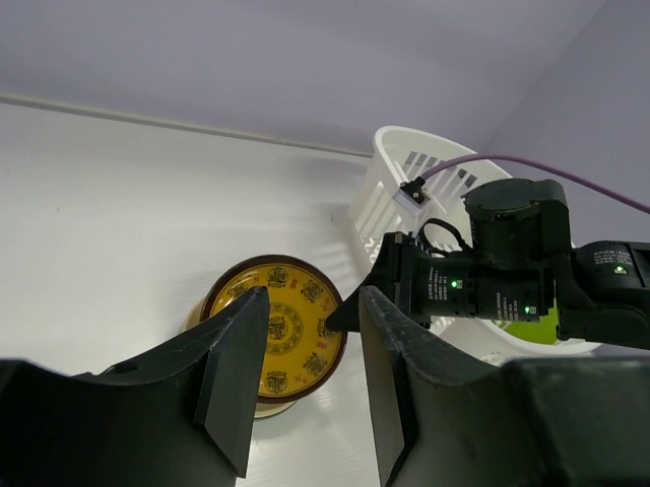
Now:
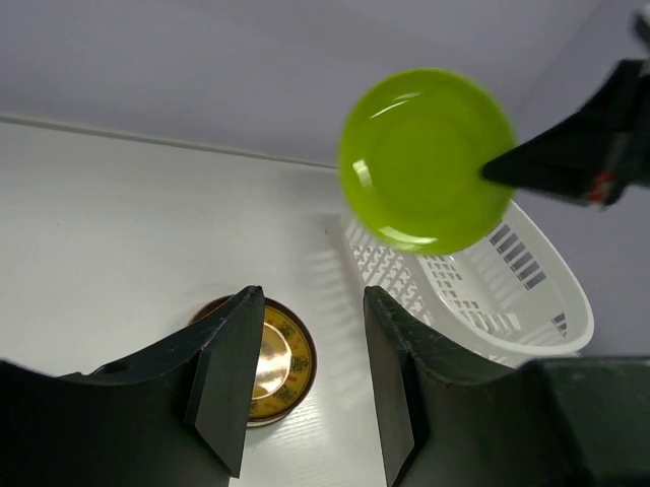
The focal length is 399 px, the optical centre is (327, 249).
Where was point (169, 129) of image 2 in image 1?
[177, 112]
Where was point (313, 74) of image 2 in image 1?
[327, 57]
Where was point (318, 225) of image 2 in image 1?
[328, 215]
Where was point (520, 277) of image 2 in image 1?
hidden
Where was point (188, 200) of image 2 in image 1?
[196, 186]
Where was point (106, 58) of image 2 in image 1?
[113, 36]
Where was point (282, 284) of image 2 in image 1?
hidden
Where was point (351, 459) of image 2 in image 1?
[357, 458]
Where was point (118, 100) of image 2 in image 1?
[126, 81]
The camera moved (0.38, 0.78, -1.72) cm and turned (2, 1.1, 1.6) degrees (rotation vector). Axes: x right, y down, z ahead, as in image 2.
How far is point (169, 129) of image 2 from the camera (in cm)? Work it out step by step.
Match in image 1: (177, 112)
Lens distortion: small
With the camera's turn undone = (177, 112) rotated by (-2, -1.1, -1.6) degrees = (166, 131)
Disparity in x = 166 − 169 = -3 px, too small to triangulate
Estimated depth ≈ 68.0 cm
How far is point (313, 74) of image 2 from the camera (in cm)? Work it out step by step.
Match in image 1: (327, 57)
Lens distortion: small
With the camera's turn undone = (327, 57) rotated by (-2, -1.1, -1.6) degrees = (314, 74)
Disparity in x = 314 − 313 = 1 px, too small to triangulate
Estimated depth ≈ 69.8 cm
